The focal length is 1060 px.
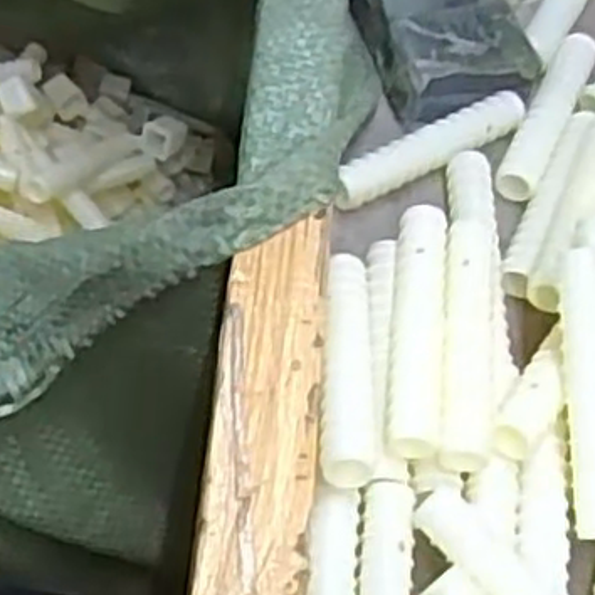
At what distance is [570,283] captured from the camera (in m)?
0.30

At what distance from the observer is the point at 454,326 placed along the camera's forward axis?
12.24 inches

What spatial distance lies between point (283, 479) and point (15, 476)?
21.2cm

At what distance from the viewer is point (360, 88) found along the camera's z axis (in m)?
0.36

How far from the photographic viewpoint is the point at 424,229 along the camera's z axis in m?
0.32

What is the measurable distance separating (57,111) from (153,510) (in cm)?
27.1

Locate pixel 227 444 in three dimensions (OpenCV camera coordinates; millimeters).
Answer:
(-18, 38, 277)

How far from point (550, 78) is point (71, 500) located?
269 millimetres

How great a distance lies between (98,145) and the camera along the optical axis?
600 millimetres

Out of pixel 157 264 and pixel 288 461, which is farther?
pixel 157 264

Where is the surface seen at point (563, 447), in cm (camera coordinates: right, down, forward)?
(7.4, 4.2, 30.0)

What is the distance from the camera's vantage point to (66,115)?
2.107 feet

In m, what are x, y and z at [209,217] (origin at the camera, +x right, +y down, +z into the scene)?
(-0.026, -0.023, 0.309)

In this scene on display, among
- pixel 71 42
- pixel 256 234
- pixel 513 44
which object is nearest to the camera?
pixel 256 234

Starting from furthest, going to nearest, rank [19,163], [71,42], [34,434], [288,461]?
[71,42] > [19,163] > [34,434] > [288,461]

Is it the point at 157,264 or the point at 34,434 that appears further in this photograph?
the point at 34,434

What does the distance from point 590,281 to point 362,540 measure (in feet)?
0.32

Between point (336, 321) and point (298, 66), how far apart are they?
0.307 feet

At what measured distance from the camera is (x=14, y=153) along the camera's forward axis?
557 millimetres

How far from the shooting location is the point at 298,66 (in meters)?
0.35

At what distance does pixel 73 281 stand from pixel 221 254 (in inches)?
2.46

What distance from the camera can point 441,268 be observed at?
319mm

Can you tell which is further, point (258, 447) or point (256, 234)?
point (256, 234)
